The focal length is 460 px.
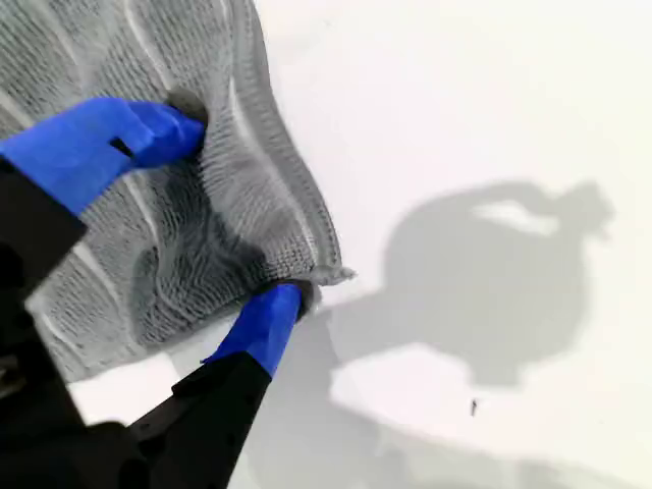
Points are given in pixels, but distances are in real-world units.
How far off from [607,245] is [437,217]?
42 millimetres

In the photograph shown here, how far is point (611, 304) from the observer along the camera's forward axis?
0.118m

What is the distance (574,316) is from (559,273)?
12 mm

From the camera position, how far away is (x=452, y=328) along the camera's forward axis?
132mm

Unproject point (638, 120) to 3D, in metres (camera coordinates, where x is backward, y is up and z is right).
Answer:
(-0.108, 0.029, 0.072)

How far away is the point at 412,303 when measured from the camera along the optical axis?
0.440 ft

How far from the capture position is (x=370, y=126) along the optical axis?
0.414ft

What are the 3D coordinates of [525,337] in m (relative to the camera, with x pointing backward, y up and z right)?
(-0.127, -0.026, 0.053)

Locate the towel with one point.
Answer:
[184,265]

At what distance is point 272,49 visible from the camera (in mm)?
128

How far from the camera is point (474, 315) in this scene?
12.9 cm

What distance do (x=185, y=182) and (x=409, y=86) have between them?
6.9 cm

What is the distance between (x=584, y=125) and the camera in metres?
0.111

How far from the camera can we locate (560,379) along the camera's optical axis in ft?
0.414

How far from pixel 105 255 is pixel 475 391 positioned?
12.1 cm
